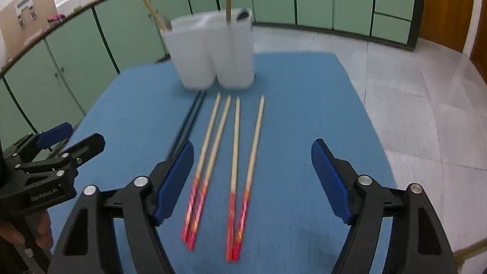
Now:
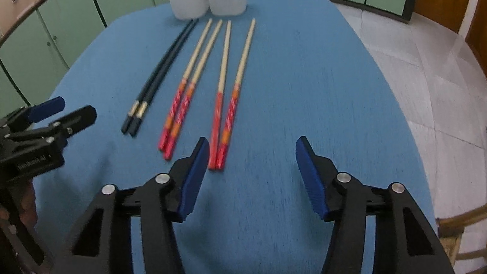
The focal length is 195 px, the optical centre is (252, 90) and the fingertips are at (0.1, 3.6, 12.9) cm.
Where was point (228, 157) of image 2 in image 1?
[243, 251]
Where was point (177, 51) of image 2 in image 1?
[188, 133]
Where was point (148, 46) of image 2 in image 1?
[157, 121]
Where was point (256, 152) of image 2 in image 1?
[266, 244]
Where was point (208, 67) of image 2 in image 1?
[220, 158]
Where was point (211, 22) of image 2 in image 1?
[220, 98]
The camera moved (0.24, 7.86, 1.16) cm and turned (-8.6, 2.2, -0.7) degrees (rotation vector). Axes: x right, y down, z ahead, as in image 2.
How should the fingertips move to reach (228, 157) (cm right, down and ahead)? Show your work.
Match in image 1: (243, 251)
Lens distortion: too large to triangulate
Estimated depth: about 14.8 cm
Right of the camera: about -1.9 cm
Down from the camera: about 5.4 cm
From the fingertips = (right, down, depth) - fingertips = (-1.9, 5.4, 14.8) - (0.1, 3.6, 12.9) = (-2.0, 1.8, 1.9) cm
Between the fingers? no
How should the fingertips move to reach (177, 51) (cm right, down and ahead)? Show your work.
Match in image 1: (188, 133)
Lens distortion: too large to triangulate
Estimated depth: about 26.2 cm
Right of the camera: about -10.9 cm
Down from the camera: about -5.6 cm
From the fingertips = (right, down, depth) - fingertips = (-10.9, -5.6, 26.2) - (0.1, 3.6, 12.9) = (-11.0, -9.2, 13.3) cm
Between the fingers? no
